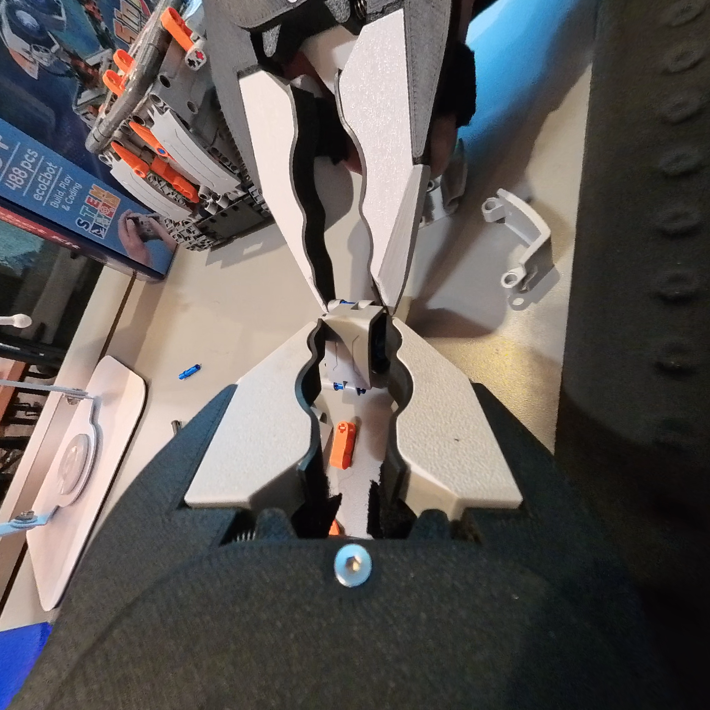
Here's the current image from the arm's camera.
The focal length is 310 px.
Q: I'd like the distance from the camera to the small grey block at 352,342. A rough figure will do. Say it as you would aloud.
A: five inches
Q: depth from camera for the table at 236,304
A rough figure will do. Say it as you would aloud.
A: ten inches
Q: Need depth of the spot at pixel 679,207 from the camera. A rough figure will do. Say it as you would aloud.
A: four inches
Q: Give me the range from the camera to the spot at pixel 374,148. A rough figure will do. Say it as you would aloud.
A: four inches
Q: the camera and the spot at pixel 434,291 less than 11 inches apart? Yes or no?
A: yes
